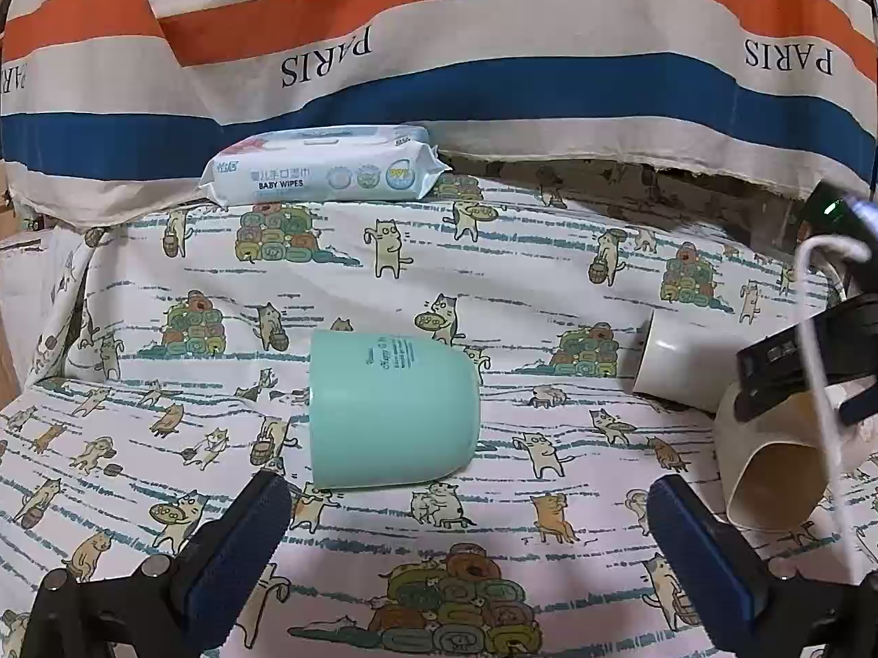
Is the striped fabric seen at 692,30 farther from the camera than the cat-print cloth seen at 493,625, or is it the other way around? the striped fabric
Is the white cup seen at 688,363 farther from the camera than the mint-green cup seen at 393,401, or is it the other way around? the white cup
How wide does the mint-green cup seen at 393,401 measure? 89 millimeters
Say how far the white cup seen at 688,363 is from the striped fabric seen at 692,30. 315 millimeters
